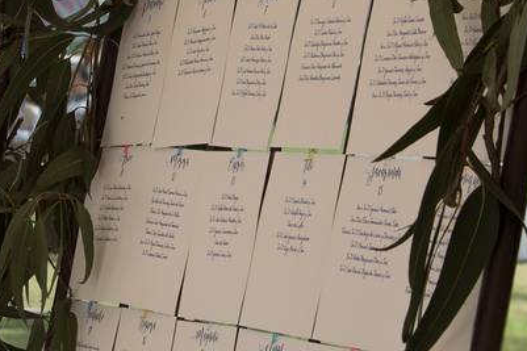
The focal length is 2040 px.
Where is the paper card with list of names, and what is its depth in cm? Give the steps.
Pixel: (292, 242)
Edges: (274, 330), (310, 155)
Apparent size = √((310 - 274)² + (330 - 155)²) = 179 px
Physical size ≈ 20.1 cm
Distance = focal length · physical size / apparent size = 2040 · 20.1 / 179 = 229.1 cm
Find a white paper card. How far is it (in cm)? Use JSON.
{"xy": [397, 67], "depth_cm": 222.9}
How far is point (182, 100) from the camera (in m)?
2.47
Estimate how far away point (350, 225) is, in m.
2.24
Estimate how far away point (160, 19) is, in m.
2.55
